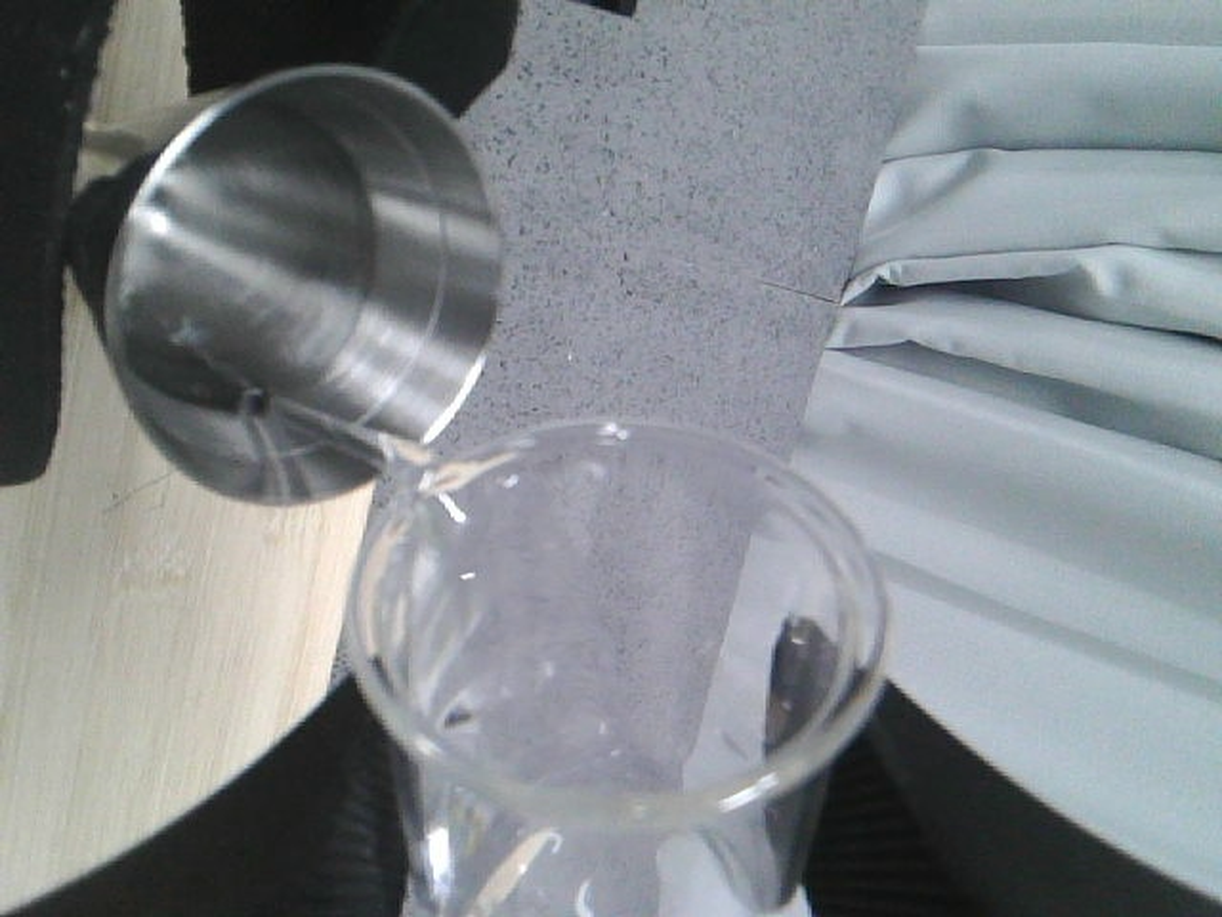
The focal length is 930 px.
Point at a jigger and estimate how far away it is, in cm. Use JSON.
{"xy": [308, 268], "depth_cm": 11.2}
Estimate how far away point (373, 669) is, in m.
0.10
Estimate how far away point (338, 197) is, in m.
0.11
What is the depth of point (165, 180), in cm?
9.5
